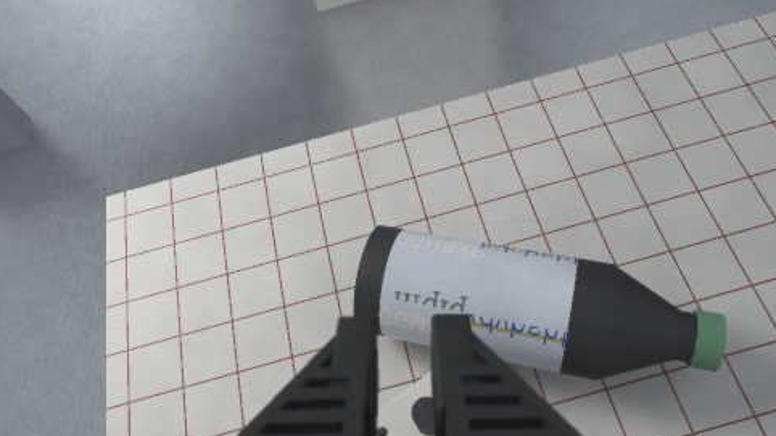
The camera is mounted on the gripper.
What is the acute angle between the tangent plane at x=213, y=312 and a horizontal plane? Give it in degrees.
roughly 0°
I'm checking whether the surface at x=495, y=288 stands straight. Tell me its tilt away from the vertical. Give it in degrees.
roughly 80°
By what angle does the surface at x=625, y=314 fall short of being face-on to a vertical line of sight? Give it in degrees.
roughly 28°
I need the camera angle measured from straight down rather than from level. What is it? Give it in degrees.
roughly 31°
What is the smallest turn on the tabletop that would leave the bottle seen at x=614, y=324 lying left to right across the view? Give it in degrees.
roughly 15°
